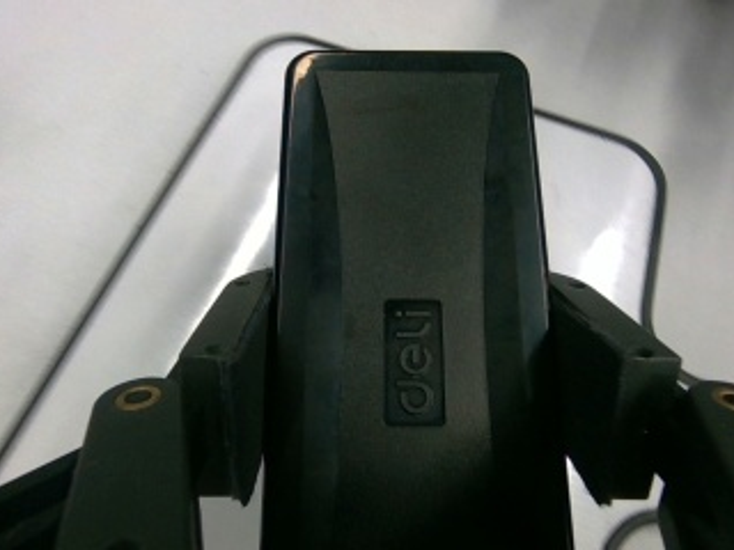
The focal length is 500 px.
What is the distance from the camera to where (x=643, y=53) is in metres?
0.209

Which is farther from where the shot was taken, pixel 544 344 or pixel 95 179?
pixel 95 179

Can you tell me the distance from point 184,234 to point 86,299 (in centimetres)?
3.6

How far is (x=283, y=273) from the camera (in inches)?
3.18

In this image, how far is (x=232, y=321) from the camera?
7.4 cm

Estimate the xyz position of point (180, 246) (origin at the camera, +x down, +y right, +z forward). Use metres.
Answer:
(-0.009, -0.061, 0.160)

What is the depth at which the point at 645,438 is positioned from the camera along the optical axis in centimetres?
6.5

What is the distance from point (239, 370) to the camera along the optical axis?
0.221ft

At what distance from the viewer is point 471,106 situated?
0.294 feet

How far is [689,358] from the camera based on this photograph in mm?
157

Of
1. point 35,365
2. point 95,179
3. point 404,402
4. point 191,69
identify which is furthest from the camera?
point 191,69

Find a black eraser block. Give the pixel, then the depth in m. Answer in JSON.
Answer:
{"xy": [407, 310], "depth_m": 0.079}

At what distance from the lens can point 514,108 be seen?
0.090m

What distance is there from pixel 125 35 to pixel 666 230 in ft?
0.719

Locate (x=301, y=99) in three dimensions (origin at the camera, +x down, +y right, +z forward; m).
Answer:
(-0.031, -0.012, 0.089)

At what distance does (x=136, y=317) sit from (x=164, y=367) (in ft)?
0.061

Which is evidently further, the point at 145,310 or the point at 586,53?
the point at 586,53
